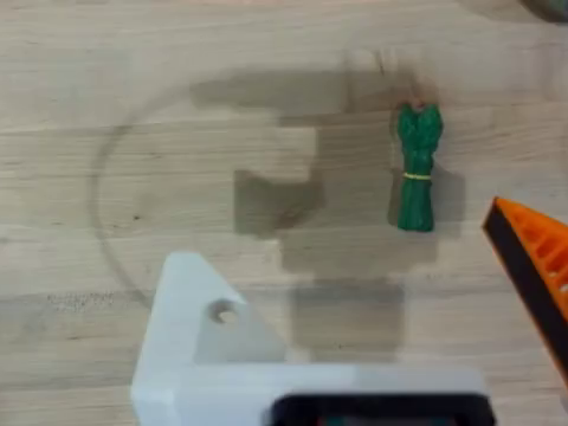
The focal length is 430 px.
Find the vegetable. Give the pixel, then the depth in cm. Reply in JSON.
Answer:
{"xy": [417, 182], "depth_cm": 33.3}

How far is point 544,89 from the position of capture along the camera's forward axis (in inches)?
13.84

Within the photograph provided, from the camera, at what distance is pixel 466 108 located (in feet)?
1.159

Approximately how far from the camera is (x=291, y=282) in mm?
363

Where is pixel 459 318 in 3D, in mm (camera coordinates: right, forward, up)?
(149, 365, -90)

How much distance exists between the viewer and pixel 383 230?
0.361 m

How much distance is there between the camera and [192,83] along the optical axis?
354 mm

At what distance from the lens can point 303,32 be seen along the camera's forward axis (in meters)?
0.351

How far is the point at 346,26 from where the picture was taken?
1.147 feet

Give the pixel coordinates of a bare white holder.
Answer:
(202,331)

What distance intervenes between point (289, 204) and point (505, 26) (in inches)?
8.83

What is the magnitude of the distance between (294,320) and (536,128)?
0.835 feet

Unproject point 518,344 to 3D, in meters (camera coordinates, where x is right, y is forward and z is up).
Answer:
(0.200, 0.367, -0.112)

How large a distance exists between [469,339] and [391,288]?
0.080m

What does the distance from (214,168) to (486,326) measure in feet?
0.870

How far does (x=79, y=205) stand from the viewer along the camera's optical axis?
36.0 centimetres
